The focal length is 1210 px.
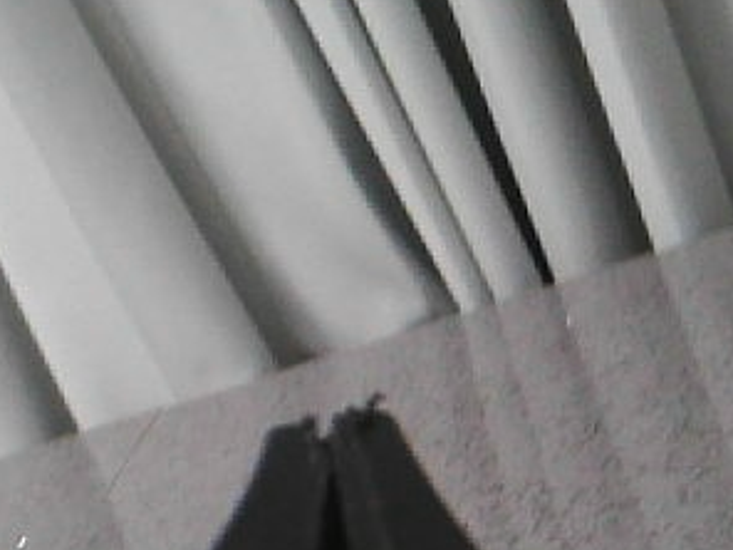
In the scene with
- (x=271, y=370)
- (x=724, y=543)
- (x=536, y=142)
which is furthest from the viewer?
(x=271, y=370)

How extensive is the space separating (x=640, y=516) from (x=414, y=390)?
192mm

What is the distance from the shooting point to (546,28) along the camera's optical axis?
0.66 meters

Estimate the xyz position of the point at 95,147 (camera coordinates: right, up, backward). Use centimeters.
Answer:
(-15.5, 7.3, -68.4)

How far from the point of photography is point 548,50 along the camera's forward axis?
66.4cm

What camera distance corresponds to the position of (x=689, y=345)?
0.53 meters

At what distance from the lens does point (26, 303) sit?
731 mm

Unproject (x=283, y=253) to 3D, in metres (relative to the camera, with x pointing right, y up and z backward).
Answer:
(-0.050, 0.013, -0.732)

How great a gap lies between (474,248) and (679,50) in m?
0.16

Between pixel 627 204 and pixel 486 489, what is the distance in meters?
0.27

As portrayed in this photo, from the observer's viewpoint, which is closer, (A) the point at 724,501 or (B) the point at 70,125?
(A) the point at 724,501

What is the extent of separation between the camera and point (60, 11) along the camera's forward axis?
68.6 cm

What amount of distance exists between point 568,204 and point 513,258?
0.04 meters

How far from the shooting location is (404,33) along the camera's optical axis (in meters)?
0.66

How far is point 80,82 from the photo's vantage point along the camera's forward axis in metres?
0.68

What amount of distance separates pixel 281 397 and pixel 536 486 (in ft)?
0.74

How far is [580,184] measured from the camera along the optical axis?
26.64 inches

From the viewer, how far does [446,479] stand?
496 mm

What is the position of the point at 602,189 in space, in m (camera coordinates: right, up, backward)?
(0.133, 0.048, -0.681)

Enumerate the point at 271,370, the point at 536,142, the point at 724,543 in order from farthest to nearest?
the point at 271,370 → the point at 536,142 → the point at 724,543

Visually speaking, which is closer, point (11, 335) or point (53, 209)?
point (53, 209)

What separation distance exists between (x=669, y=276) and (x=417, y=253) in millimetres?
158
